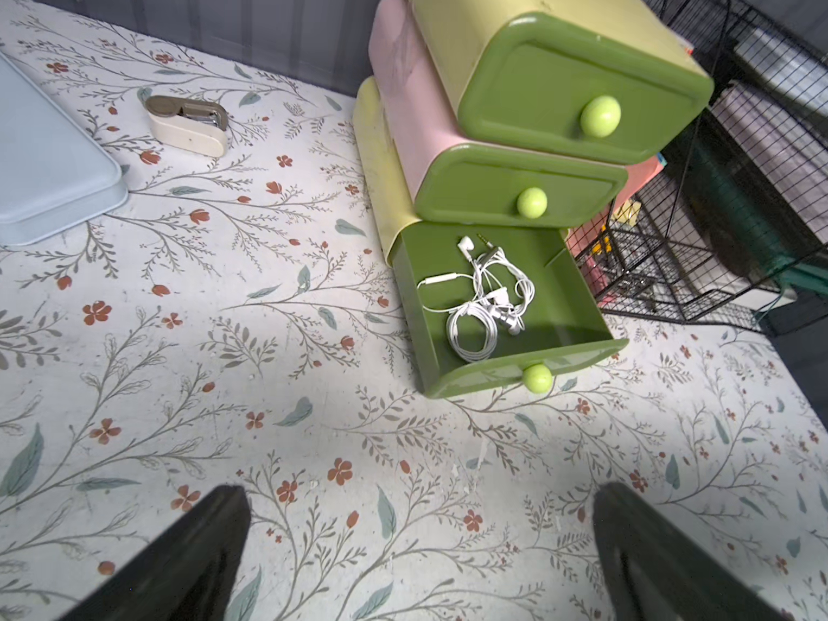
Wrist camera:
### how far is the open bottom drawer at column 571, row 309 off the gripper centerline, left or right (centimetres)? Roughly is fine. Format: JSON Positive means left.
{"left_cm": -17}

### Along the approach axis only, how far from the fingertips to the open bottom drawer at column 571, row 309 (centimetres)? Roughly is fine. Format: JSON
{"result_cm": 28}

